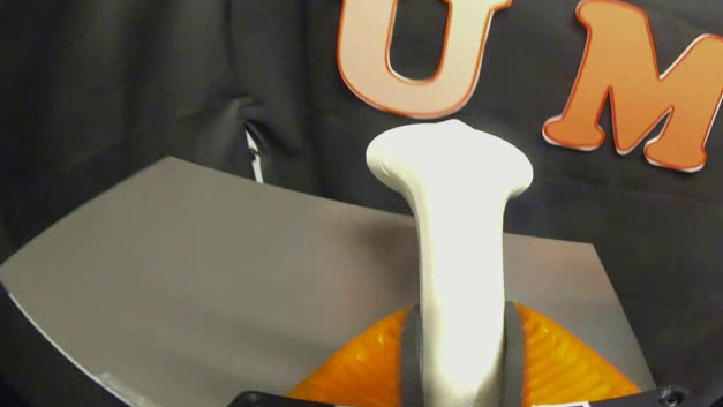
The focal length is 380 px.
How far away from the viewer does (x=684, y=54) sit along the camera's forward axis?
15.81 inches

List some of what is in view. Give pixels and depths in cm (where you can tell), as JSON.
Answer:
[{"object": "white garment steamer", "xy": [453, 240]}, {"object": "black cloth wall", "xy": [96, 42]}, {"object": "grey tabletop", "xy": [211, 272], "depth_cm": 23.4}]

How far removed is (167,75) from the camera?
0.60 metres

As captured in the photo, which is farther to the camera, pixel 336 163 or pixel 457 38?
pixel 336 163

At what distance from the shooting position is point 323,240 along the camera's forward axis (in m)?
0.27

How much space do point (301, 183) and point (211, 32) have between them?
0.41 meters

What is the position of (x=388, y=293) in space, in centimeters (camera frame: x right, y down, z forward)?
(1.4, 6.4, 23.0)

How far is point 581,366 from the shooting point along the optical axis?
8.4cm

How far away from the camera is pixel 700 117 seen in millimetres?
442

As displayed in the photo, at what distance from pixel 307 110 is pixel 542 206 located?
0.51 metres

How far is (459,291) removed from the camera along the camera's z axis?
0.404 feet

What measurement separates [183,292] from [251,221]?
91 mm

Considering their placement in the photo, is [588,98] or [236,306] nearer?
[236,306]

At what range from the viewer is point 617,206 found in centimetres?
59.5

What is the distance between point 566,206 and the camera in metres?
0.63

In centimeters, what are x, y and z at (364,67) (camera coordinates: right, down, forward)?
(-0.2, -26.9, 62.3)

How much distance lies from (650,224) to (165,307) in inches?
30.77

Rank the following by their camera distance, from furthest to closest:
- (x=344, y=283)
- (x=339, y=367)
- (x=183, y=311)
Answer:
(x=344, y=283) → (x=183, y=311) → (x=339, y=367)
